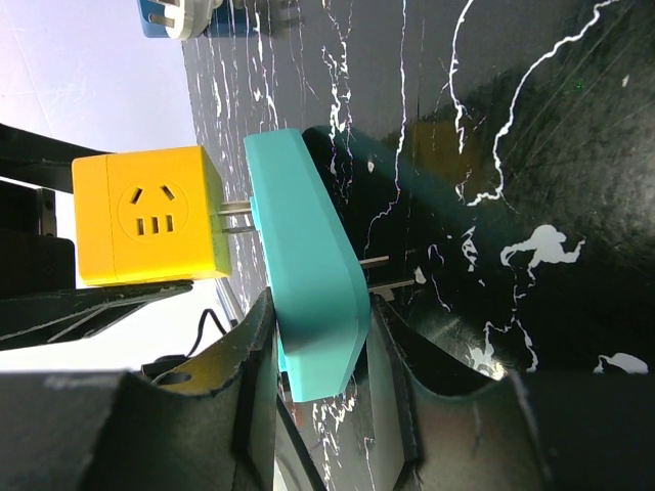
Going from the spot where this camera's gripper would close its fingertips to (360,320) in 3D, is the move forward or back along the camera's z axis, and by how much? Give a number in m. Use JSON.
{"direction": "back", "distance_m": 0.019}

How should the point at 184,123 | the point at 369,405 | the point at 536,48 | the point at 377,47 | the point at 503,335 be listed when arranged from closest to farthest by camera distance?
1. the point at 536,48
2. the point at 503,335
3. the point at 377,47
4. the point at 369,405
5. the point at 184,123

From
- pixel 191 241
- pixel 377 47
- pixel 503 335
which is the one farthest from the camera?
pixel 191 241

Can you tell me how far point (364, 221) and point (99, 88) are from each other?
637mm

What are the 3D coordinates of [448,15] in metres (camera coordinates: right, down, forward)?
(0.032, -0.063, 0.108)

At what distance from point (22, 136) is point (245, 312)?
397mm

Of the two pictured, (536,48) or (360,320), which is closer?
(536,48)

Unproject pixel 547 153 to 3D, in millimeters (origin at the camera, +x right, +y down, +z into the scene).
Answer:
(48, -22, 89)

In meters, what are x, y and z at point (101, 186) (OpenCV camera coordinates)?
(-0.102, -0.028, 0.177)

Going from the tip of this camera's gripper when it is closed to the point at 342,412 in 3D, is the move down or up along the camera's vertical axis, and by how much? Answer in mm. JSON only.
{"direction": "down", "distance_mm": 85}

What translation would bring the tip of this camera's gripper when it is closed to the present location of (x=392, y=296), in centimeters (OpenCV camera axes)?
(2.7, 0.0, 1.5)

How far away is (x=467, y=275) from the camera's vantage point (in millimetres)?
122

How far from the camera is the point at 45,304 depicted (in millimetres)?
181

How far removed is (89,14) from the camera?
584mm

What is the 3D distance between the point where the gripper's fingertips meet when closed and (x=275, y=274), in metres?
0.028

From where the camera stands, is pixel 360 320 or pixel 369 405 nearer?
pixel 360 320

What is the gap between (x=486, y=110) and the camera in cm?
10.2

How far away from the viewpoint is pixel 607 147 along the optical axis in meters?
0.077

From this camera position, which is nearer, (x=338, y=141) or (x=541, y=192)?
(x=541, y=192)

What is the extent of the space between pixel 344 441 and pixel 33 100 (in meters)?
0.667

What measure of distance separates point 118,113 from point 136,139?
0.159 ft

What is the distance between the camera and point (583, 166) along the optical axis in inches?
3.23

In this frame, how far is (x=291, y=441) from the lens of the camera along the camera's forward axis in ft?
1.414

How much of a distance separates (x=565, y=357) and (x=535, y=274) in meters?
0.021

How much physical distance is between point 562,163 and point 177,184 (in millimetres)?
152

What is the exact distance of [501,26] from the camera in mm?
93

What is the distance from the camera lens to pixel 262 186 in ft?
0.558
